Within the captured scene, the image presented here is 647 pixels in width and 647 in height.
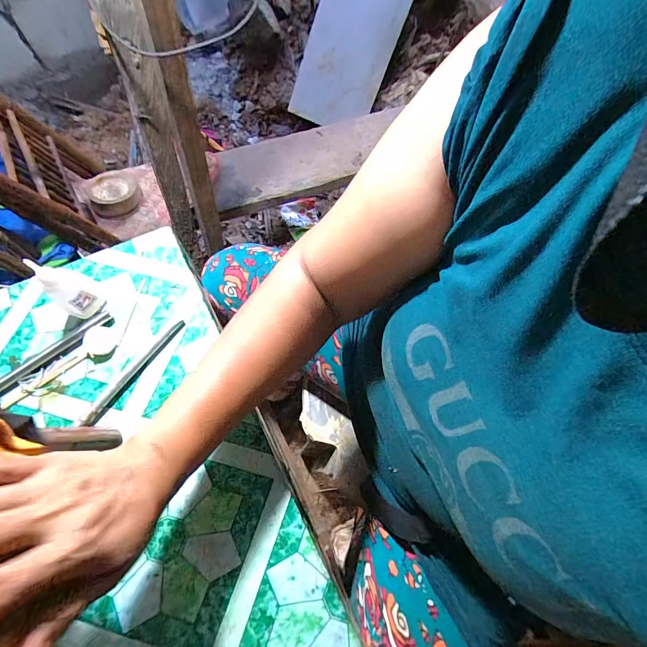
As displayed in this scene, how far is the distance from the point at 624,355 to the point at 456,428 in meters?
0.106

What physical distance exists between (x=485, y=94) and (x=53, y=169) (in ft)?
2.590

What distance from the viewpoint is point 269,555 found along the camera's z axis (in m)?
0.342

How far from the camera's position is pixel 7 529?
17.9cm

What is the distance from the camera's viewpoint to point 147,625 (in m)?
0.318

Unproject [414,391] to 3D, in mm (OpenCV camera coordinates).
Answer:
(67, 50, 264)

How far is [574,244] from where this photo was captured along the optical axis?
0.533 feet

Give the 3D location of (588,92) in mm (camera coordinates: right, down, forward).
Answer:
(113, -99, 153)

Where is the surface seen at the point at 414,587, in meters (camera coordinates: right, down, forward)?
(0.101, 0.295, 0.401)

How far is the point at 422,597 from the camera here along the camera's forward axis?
1.292 feet

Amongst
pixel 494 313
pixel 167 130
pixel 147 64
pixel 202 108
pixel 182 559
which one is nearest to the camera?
pixel 494 313

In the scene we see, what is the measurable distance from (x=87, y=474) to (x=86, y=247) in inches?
23.33

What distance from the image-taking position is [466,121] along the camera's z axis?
17.8 centimetres

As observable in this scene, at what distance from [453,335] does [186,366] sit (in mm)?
295

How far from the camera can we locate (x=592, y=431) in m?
0.176

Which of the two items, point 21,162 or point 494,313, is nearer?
point 494,313

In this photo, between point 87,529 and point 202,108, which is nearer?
point 87,529

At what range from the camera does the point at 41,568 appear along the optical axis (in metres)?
0.180

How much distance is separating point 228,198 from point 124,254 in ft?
1.405

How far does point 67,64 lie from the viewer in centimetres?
108.5

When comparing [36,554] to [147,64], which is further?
[147,64]

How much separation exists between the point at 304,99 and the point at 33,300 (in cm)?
98.8

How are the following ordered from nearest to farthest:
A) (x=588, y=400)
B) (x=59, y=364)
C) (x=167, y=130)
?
(x=588, y=400) → (x=59, y=364) → (x=167, y=130)
